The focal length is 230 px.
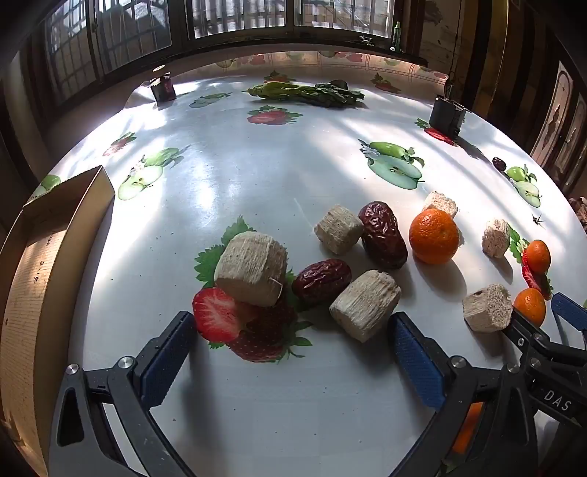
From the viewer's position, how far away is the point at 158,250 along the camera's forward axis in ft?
0.46

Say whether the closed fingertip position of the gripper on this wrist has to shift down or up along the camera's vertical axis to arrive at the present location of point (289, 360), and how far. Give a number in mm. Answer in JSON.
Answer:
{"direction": "down", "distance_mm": 21}

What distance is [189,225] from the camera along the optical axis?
0.502 feet

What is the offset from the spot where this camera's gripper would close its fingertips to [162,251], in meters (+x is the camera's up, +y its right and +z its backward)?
(0.032, -0.091, -0.009)

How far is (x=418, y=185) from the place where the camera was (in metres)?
0.18

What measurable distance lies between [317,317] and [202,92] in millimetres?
539

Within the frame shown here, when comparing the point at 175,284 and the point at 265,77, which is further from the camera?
the point at 265,77

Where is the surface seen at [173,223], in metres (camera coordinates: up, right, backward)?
(0.018, -0.091, -0.155)

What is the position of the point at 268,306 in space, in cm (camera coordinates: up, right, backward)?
(-3.1, -1.2, -11.3)

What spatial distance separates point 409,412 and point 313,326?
7.2 centimetres

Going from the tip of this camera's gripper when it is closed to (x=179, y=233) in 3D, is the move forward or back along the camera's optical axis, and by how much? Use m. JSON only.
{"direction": "forward", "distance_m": 0.019}

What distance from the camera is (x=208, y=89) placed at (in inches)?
16.36

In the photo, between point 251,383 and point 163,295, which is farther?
point 163,295

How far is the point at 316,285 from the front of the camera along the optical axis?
10.9 centimetres

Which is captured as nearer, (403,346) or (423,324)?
(403,346)

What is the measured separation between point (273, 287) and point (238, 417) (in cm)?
6.8

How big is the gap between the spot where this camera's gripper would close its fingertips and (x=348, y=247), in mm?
48

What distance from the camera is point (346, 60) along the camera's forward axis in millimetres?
408

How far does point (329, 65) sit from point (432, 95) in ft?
0.96

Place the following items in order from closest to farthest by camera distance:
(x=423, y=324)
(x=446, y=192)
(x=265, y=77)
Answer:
(x=423, y=324)
(x=446, y=192)
(x=265, y=77)

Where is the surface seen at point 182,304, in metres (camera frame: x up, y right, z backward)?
(-0.033, -0.064, -0.118)

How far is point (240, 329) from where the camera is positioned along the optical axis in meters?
0.11

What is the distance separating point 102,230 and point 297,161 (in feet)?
0.65

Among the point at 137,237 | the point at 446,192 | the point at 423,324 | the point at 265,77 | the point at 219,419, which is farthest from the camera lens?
the point at 265,77

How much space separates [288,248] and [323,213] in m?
0.04

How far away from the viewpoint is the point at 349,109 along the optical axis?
0.30m

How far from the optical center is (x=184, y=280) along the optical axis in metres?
0.13
